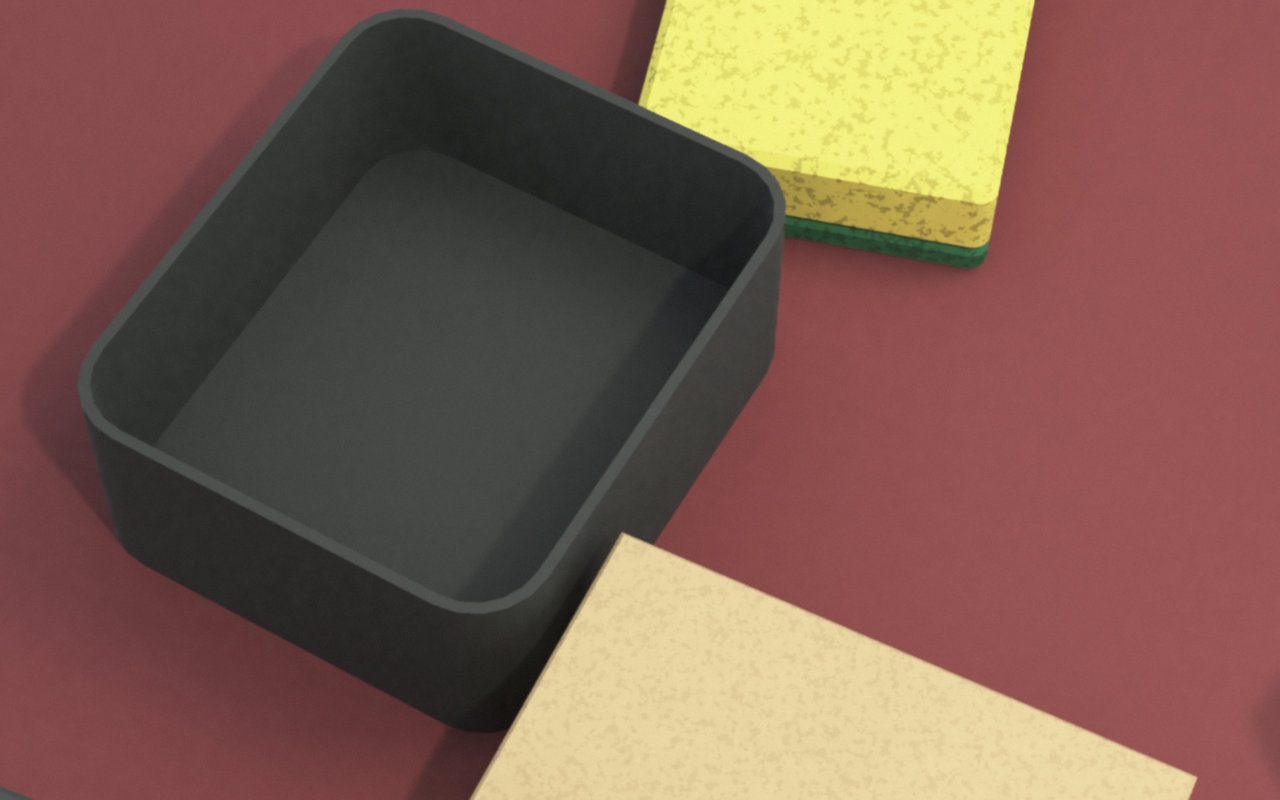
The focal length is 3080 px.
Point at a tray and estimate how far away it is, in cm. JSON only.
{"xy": [436, 360], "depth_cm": 57.8}
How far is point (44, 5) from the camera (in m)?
0.627
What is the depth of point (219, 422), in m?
0.570
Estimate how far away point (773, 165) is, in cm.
57.9
